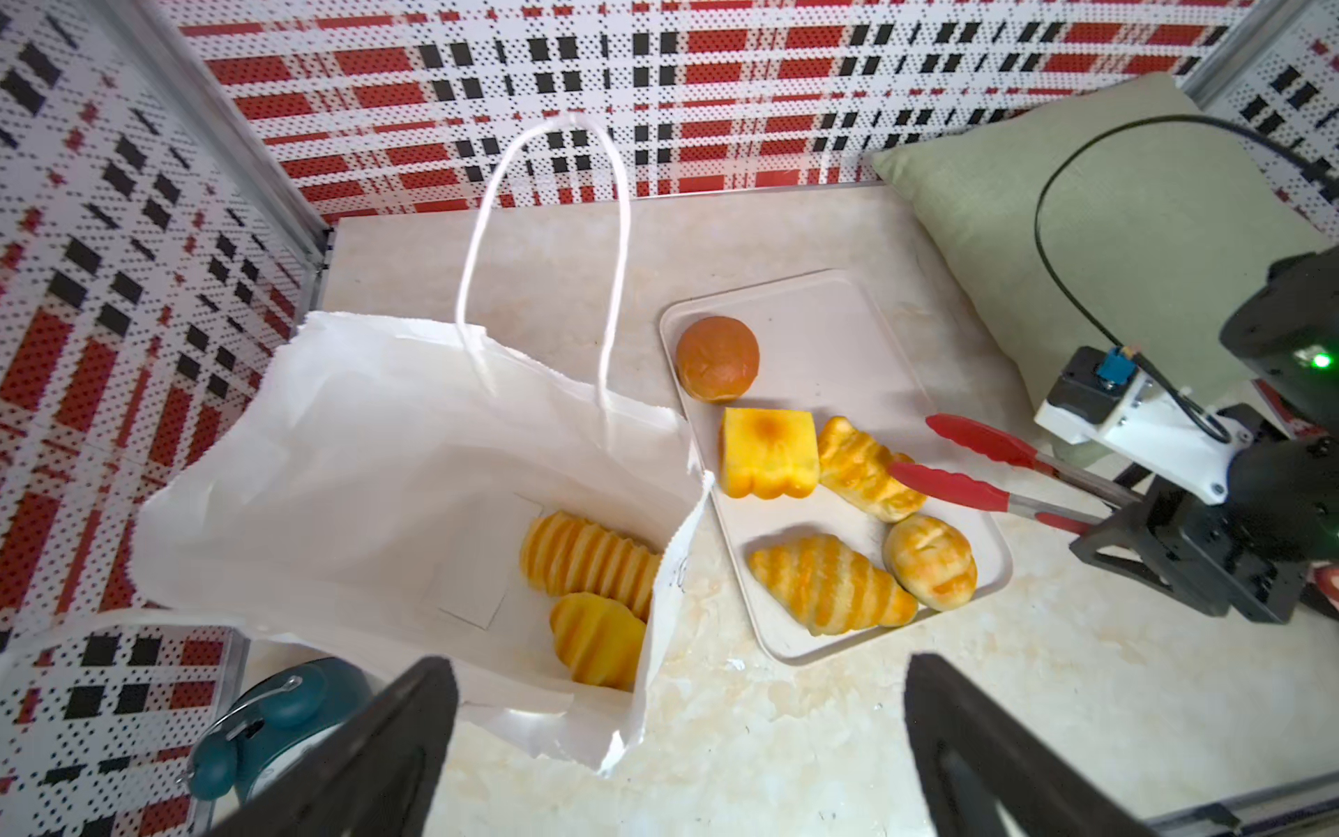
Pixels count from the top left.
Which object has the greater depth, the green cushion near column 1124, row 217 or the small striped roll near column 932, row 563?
The green cushion

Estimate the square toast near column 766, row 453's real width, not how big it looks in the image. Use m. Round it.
0.09 metres

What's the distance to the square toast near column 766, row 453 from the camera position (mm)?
446 millimetres

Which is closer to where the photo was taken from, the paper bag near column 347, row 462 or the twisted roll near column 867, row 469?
The paper bag

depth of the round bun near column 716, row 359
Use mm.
493 millimetres

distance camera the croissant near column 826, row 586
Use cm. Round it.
40 centimetres

